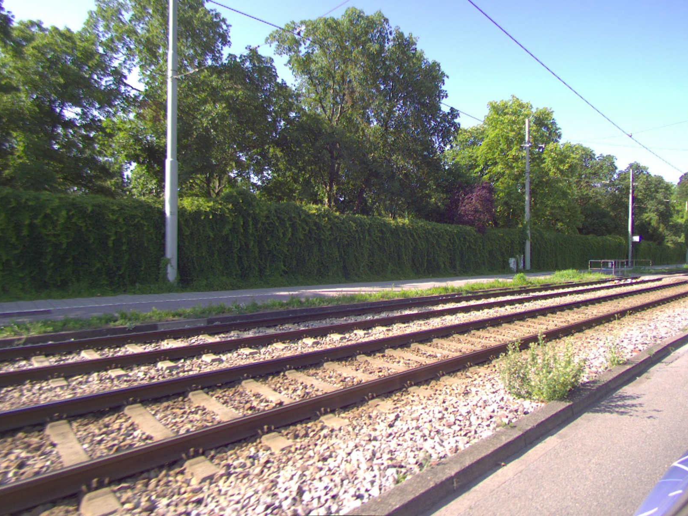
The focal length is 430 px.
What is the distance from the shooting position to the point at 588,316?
10.7 m

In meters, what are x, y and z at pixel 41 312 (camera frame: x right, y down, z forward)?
(-6.38, 1.11, 9.03)

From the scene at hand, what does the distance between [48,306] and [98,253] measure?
2660mm

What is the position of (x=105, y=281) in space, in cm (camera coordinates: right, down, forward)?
(-684, 65, 1225)

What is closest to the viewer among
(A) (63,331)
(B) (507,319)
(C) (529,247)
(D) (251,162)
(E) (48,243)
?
(A) (63,331)

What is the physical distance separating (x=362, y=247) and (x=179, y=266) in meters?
8.18

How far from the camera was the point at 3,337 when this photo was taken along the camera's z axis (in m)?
6.82

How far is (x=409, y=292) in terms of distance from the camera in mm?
13971

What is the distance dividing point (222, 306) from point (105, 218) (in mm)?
5137

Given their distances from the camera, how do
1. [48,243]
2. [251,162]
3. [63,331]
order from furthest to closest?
[251,162]
[48,243]
[63,331]

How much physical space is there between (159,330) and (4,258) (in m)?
5.72

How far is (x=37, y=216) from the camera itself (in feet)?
36.6

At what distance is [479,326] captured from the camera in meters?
8.94

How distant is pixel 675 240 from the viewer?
65.3 meters

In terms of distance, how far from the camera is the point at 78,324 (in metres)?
7.72

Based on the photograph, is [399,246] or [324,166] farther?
[324,166]

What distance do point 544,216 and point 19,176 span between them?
3479 cm

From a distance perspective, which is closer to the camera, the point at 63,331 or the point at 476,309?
the point at 63,331

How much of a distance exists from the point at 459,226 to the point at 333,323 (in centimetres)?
1738

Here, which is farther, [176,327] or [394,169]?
[394,169]

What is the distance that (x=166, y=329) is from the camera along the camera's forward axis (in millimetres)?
8163

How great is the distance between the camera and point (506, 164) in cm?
3678

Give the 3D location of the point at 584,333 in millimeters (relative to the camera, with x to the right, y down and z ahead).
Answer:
(4635, 1406, 8248)
